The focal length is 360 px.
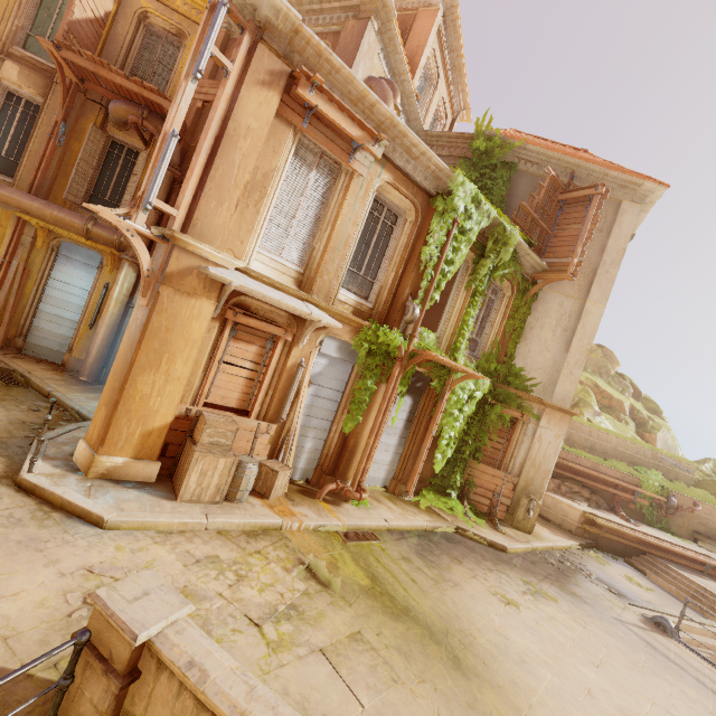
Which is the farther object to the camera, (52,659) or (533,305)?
(533,305)

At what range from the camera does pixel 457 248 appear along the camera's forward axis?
10133 mm

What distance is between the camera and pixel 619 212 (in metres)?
12.9

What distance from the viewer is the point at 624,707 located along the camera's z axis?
18.6ft

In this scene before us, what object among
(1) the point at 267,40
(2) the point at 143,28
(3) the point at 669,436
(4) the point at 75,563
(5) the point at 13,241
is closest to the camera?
(4) the point at 75,563

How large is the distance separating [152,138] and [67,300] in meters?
6.15

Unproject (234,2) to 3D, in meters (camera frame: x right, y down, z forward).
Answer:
(-2.26, -6.49, 6.54)

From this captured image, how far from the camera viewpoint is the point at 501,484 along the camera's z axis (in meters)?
12.7

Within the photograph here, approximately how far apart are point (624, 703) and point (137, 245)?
1098 cm

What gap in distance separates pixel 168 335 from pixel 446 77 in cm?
1616

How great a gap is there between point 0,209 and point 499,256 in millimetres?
15523

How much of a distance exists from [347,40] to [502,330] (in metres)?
9.93

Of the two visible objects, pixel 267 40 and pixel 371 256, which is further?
pixel 371 256

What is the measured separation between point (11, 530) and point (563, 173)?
17138 mm

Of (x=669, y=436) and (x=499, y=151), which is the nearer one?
(x=499, y=151)

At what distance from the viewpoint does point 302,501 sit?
8375mm

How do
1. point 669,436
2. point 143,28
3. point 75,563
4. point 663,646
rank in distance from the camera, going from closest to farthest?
point 75,563, point 663,646, point 143,28, point 669,436

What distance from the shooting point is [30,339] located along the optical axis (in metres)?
11.7

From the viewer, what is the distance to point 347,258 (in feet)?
28.8

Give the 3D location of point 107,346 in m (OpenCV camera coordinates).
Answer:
(-7.85, -0.37, 11.23)

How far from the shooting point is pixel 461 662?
17.5 ft

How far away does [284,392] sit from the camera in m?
8.42

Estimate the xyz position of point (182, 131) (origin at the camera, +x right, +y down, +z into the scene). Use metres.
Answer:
(-5.70, -7.37, 11.65)
